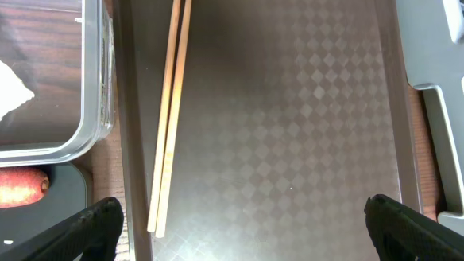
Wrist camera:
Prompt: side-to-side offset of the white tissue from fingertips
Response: Left: 175mm.

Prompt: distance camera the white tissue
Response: 192mm.

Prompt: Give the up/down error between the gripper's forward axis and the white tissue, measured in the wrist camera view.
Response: Up: 4mm.

